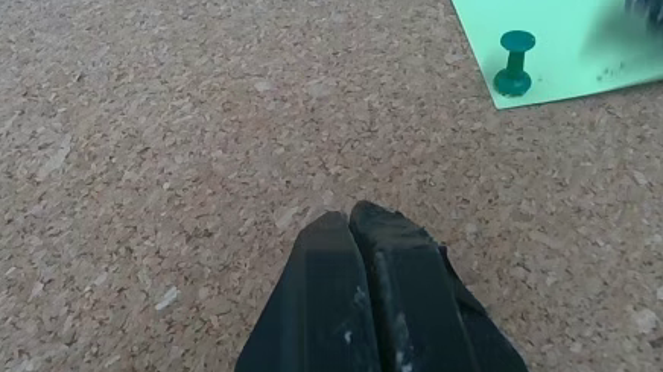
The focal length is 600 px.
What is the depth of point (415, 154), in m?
0.119
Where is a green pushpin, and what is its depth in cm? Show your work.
Position in the image: (511, 81)
Endpoints: (511, 96), (517, 31)
Size in pixels = √((517 − 511)² + (96 − 31)²) = 65 px
True size ≈ 1.4 cm
Depth = focal length × true size / size in pixels = 600 × 1.4 / 65 = 12.9 cm
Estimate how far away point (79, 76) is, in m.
0.138
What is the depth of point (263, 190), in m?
0.115
